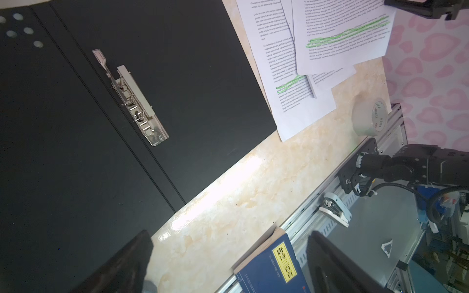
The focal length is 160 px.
Is it accurate to tell a viewer of this photo that the white tape roll sits on the left side of the metal clip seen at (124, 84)?

No.

Between the claim that the metal clip is further left than the stapler and the claim that the stapler is further left than the metal clip, which is mistaken, the first claim or the second claim?

The second claim.

Ranked by vertical place in the image, with rank 1 nearest the top edge, which of the white tape roll or the stapler has the lower-numbered rank?

The white tape roll.

If both were identical tools, which would look smaller to this wrist camera, the stapler or the metal clip?

The stapler.

Swinging the camera right or left: which one points it more away from the white tape roll?

Left.

